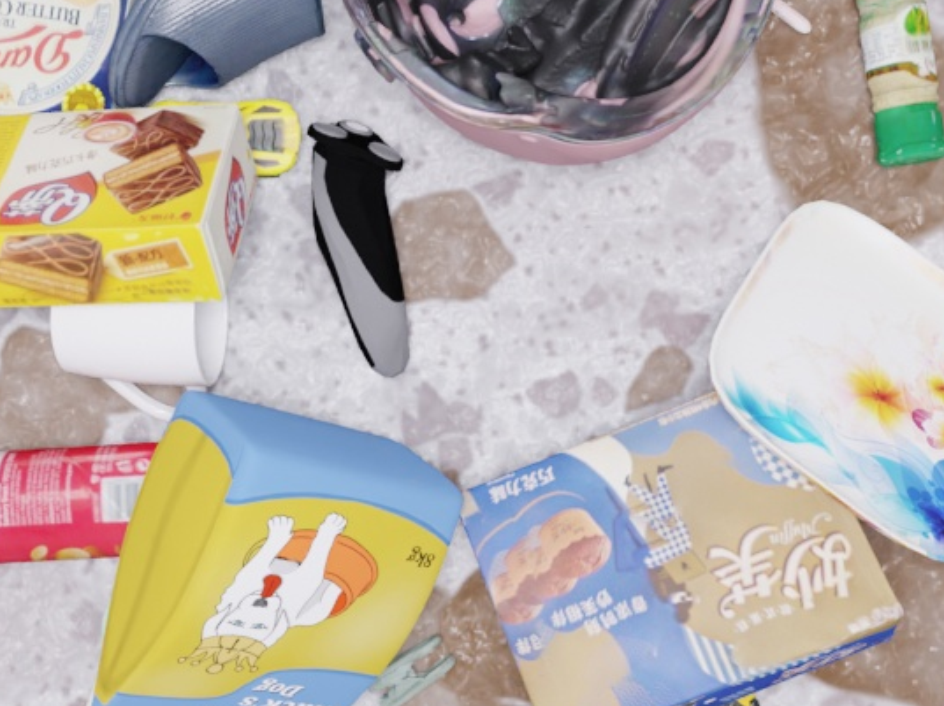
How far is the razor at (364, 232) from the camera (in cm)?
96.6
